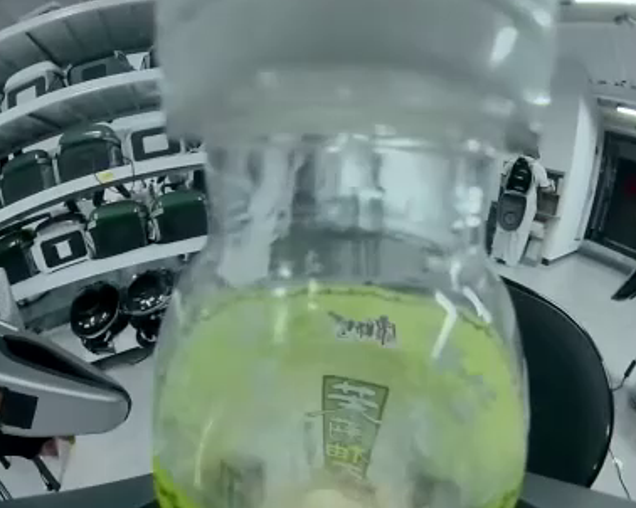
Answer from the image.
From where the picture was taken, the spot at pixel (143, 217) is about 120.2 centimetres away.
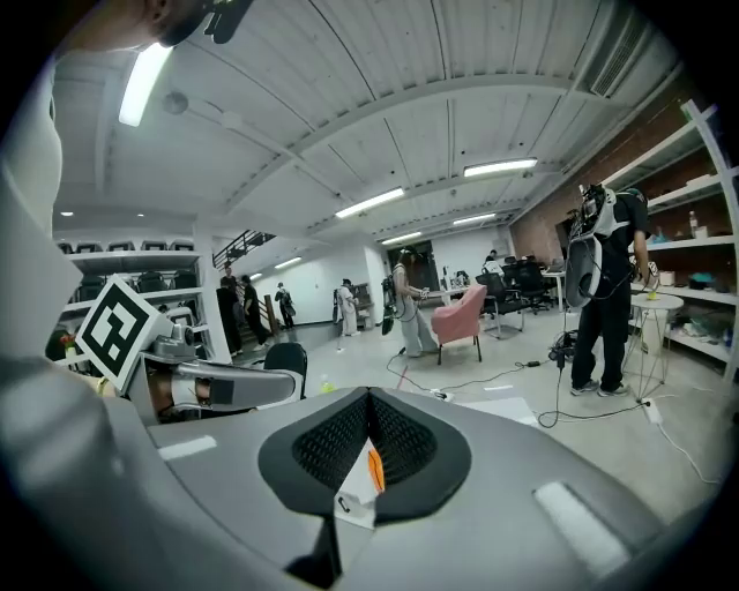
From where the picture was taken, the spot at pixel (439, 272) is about 503.9 centimetres away.
